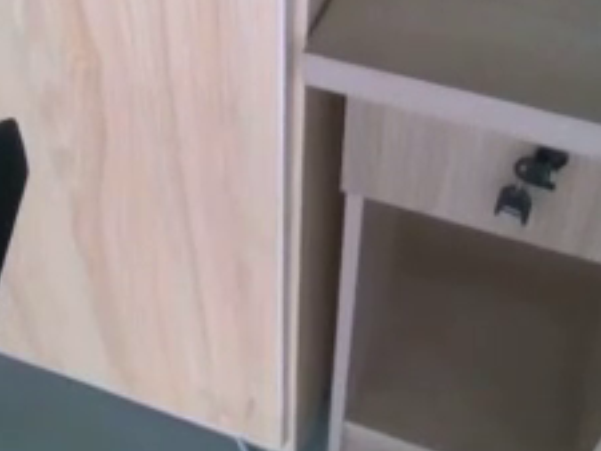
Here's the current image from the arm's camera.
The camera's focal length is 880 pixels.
Next, the distance between the spot at (586, 228) and the spot at (137, 438). (in millimetres) 677 mm.
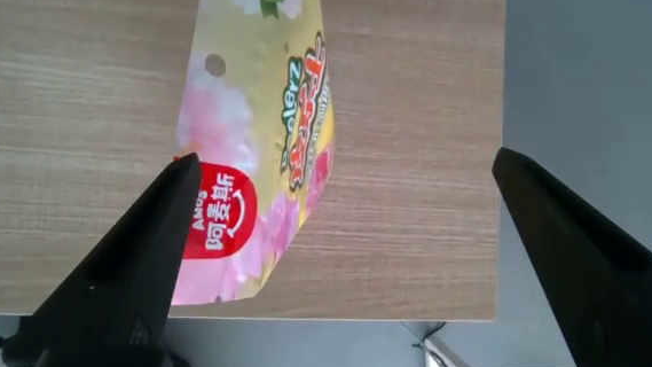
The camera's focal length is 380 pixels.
Next, the distance between the spot at (487, 227) and the spot at (461, 46). (in millimetres) 174 mm.
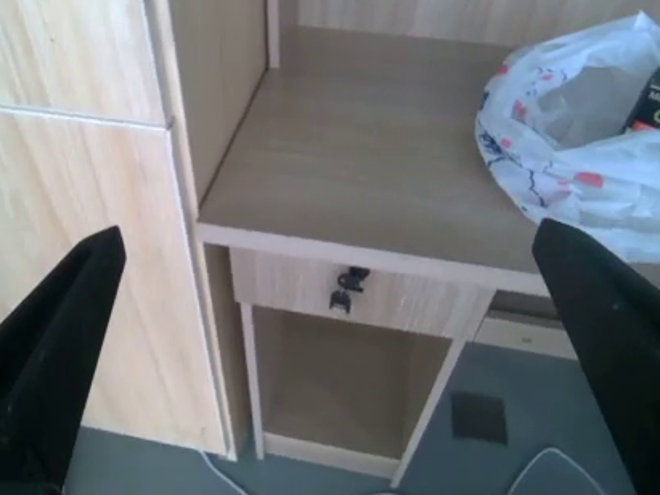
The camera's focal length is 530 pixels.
Next, the distance between the spot at (330, 61) and the spot at (476, 153). (in millimetres) 250 mm.
